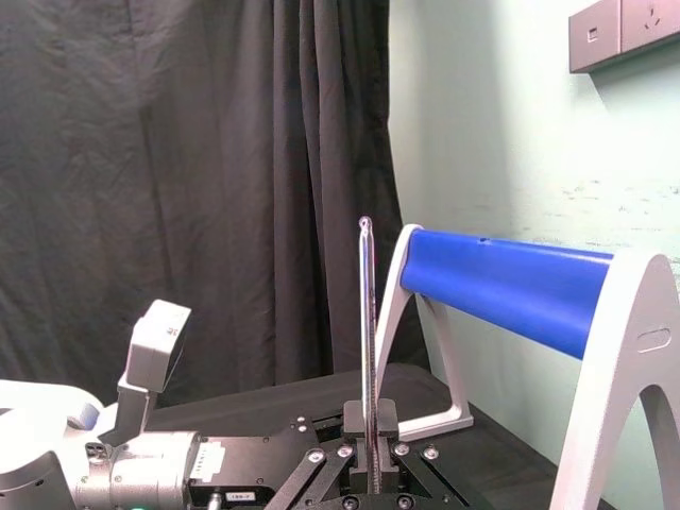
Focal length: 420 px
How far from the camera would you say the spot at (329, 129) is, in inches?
35.2 in
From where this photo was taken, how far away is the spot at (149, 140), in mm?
1122 mm
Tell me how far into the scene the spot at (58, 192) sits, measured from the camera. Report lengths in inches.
45.1 in
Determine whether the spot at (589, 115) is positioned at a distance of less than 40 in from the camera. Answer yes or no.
yes
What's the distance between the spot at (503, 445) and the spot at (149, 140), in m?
1.095 m
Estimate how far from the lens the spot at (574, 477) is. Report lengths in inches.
9.7 in
